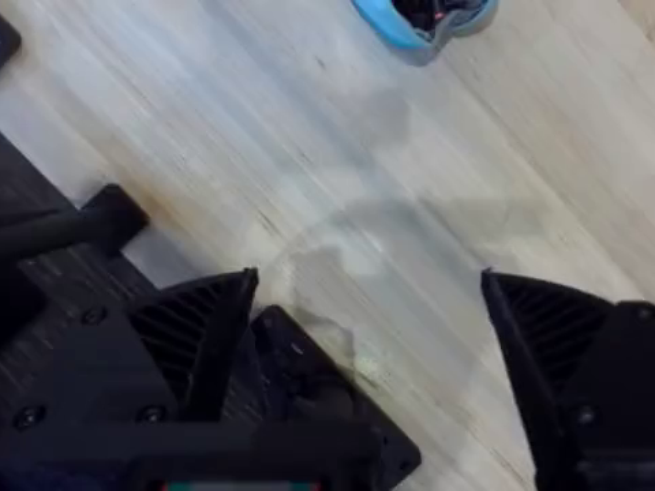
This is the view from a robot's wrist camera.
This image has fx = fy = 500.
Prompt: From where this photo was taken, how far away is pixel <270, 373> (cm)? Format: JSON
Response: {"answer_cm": 44.0}

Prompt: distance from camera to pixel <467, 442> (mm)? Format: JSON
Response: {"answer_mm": 454}

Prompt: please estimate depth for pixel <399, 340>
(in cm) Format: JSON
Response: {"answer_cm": 44.4}

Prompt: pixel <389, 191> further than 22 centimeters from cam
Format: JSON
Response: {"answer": true}

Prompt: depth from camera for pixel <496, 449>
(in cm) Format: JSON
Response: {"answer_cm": 45.3}

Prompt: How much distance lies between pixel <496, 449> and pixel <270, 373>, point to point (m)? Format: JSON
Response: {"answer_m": 0.219}

